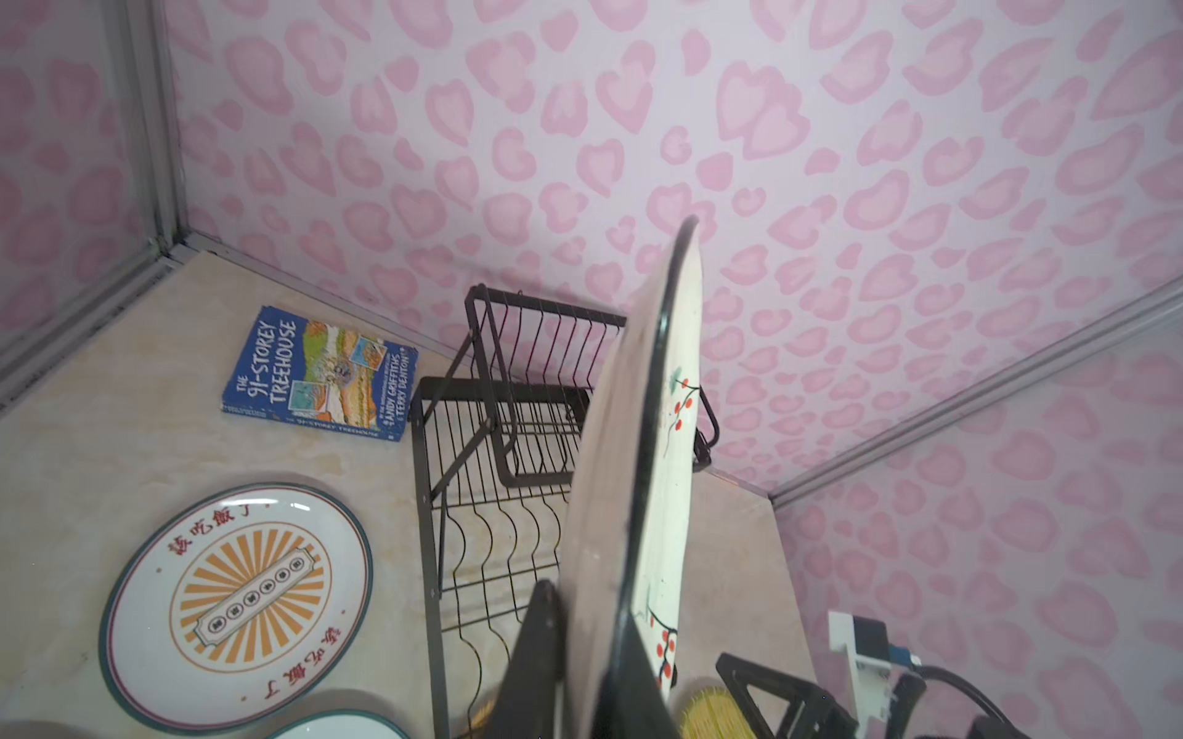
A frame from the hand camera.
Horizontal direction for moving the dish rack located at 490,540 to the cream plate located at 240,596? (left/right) left
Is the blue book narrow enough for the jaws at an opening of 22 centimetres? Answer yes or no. Yes
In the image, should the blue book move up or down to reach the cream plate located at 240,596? down
